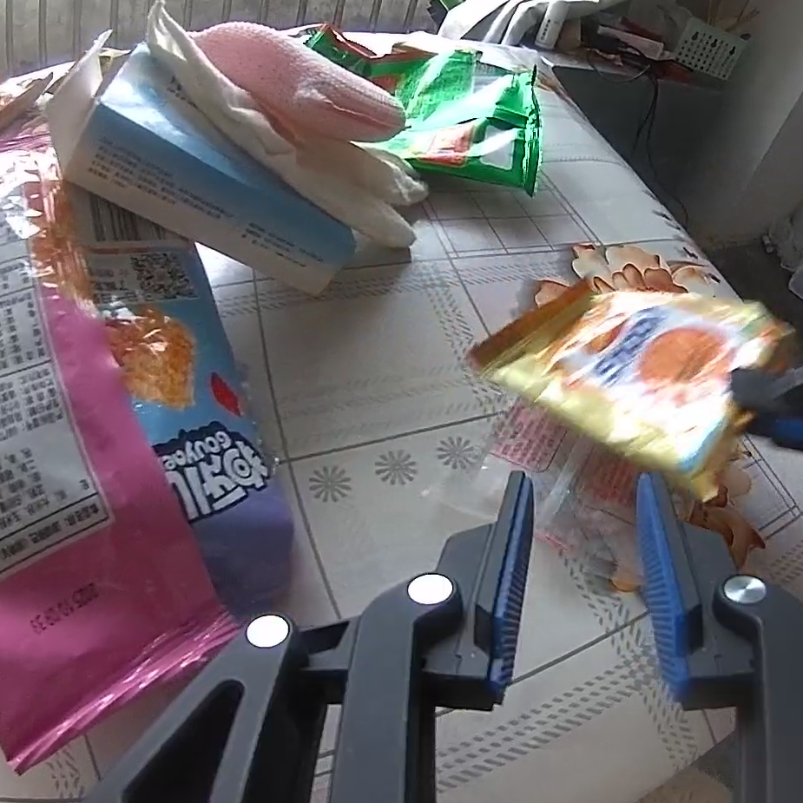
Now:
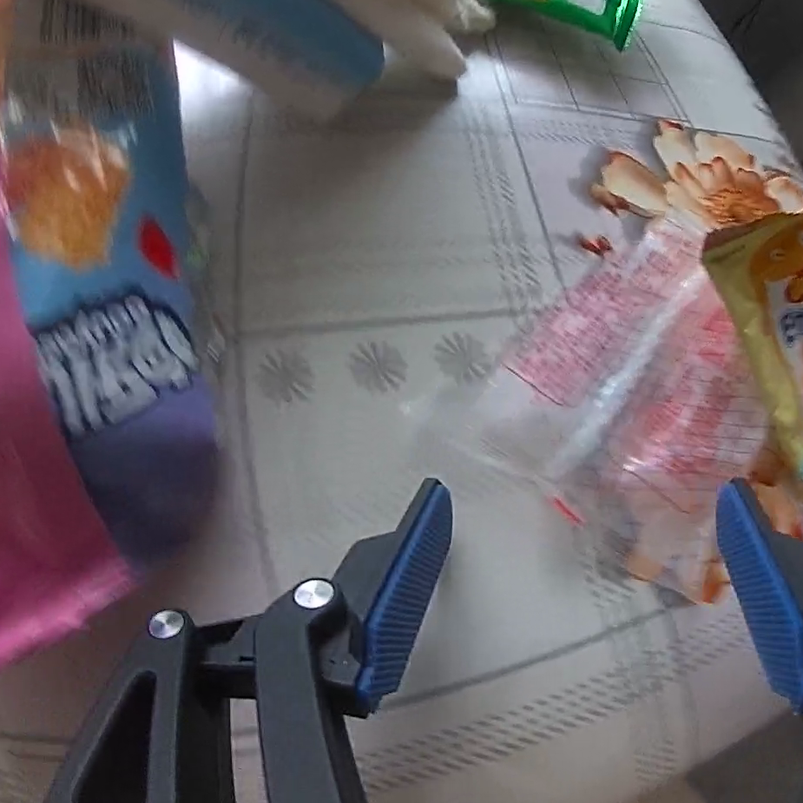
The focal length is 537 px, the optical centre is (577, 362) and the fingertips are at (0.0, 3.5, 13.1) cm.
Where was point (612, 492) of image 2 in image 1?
[589, 527]
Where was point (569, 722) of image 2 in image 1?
[593, 709]
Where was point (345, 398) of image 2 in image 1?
[377, 492]
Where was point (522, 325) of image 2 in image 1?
[496, 424]
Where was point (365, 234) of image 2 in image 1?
[366, 375]
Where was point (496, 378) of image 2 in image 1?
[485, 463]
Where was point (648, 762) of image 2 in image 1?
[675, 741]
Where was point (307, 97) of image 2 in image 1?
[303, 277]
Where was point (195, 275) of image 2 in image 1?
[252, 415]
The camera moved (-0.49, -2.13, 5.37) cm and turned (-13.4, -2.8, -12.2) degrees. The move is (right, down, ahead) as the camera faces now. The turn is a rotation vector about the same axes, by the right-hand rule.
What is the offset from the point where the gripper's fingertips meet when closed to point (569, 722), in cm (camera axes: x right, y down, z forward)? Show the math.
In image 1: (593, 709)
Lens distortion: significant, but it mostly cancels in the depth
Without the rotation = (593, 709) rotated by (13.4, 2.8, 12.2) degrees = (563, 551)
Shift in y = 551 − 722 = -171 px
Pixels from centre = 551 − 362 = 189 px
Depth = (focal length × move down − pixels from centre × move ahead) / shift = (537 × (-2.13) − 189 × 5.37) / (-171) = (-1143.81 − 1014.93) / (-171) = -2158.74 / (-171) = 12.6 cm
Right of the camera ≈ -0.2 cm
Down from the camera ≈ 10.1 cm
Offset = (right, down, depth) − fingertips = (-0.2, 10.1, 12.6) − (0.0, 3.5, 13.1) = (-0.2, 6.6, -0.5) cm
Is that point where the fingertips would close? no
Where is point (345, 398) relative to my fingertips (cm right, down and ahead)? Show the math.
In image 1: (377, 492)
Lens distortion: significant, but it mostly cancels in the depth
Without the rotation = (377, 492) rotated by (13.4, 2.8, 12.2) degrees = (401, 323)
Shift in y = 323 − 398 = -75 px
Pixels from centre = 323 − 362 = -39 px
Depth = (focal length × move down − pixels from centre × move ahead) / shift = (537 × (-2.13) − (-39) × 5.37) / (-75) = (-1143.81 − (-209.43)) / (-75) = -934.38 / (-75) = 12.5 cm
Right of the camera ≈ -5.7 cm
Down from the camera ≈ 0.9 cm
Offset = (right, down, depth) − fingertips = (-5.7, 0.9, 12.5) − (0.0, 3.5, 13.1) = (-5.7, -2.6, -0.6) cm
Is that point where the fingertips would close? no
